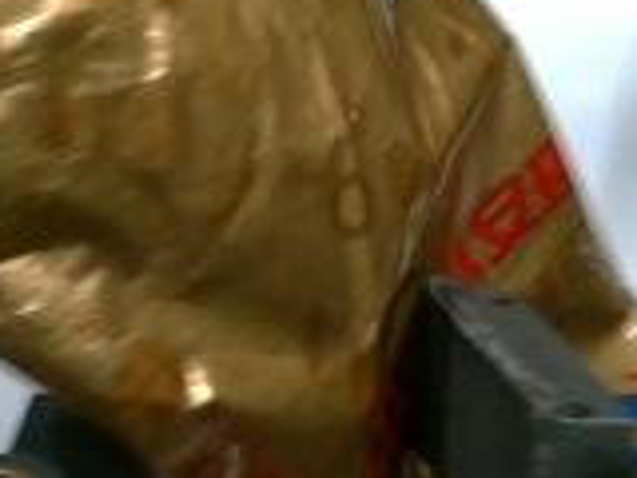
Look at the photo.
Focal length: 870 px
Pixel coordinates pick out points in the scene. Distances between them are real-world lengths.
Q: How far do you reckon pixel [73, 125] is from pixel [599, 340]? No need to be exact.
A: roughly 8 centimeters
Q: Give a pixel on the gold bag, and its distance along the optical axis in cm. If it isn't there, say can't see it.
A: [177, 153], 7 centimeters
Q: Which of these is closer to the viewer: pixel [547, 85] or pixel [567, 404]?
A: It looks like pixel [567, 404] is nearer.
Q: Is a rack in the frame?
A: no
